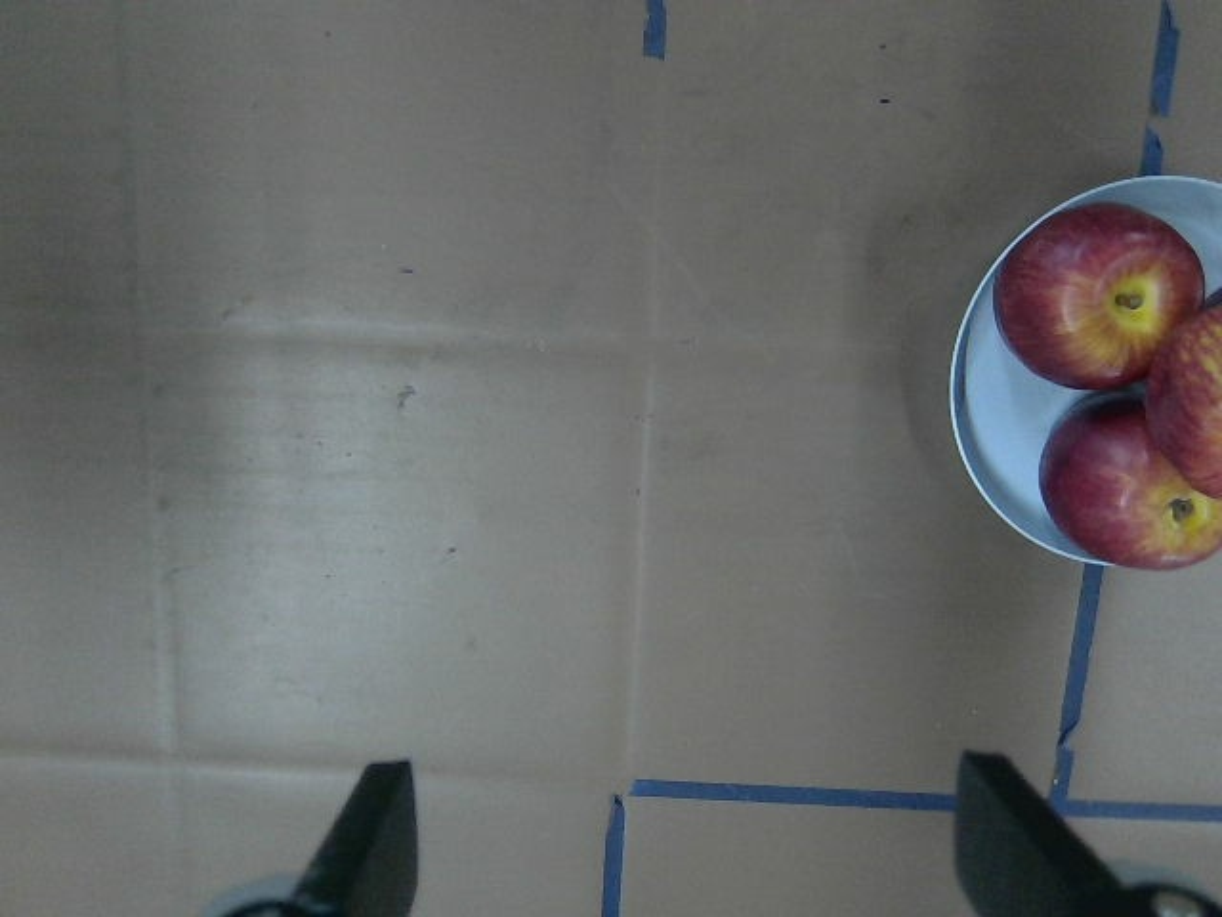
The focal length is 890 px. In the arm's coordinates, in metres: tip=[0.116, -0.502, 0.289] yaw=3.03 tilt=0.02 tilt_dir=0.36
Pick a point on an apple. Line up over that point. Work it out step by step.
Apple: pixel (1093, 287)
Where the gripper would land: (652, 503)
Error right in the picture ~ 0.176 m
Error up in the picture ~ 0.098 m
Picture right, in the arm's axes = (cos(yaw), sin(yaw)) = (cos(3.03), sin(3.03)) = (-0.994, 0.111)
Picture up, in the arm's axes = (-sin(yaw), cos(yaw)) = (-0.111, -0.994)
Move = error right * picture right + error up * picture up = 0.176 * (-0.994, 0.111) + 0.098 * (-0.111, -0.994) = (-0.186, -0.078) m
Target = tip + move = (0.116, -0.502) + (-0.186, -0.078) = (-0.070, -0.580) m
Distance to move = sqrt((-0.186)**2 + (-0.078)**2) = 0.202 m
Already lined up (within 0.02 m)? 0.202 >= 0.02, so no
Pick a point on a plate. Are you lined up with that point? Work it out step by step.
Plate: pixel (1007, 409)
Where the gripper would land: (652, 503)
Error right in the picture ~ 0.171 m
Error up in the picture ~ 0.045 m
Picture right, in the arm's axes = (cos(yaw), sin(yaw)) = (cos(3.03), sin(3.03)) = (-0.994, 0.111)
Picture up, in the arm's axes = (-sin(yaw), cos(yaw)) = (-0.111, -0.994)
Move = error right * picture right + error up * picture up = 0.171 * (-0.994, 0.111) + 0.045 * (-0.111, -0.994) = (-0.175, -0.026) m
Target = tip + move = (0.116, -0.502) + (-0.175, -0.026) = (-0.059, -0.528) m
Distance to move = sqrt((-0.175)**2 + (-0.026)**2) = 0.177 m
Lined up (within 0.02 m)? 0.177 >= 0.02, so no
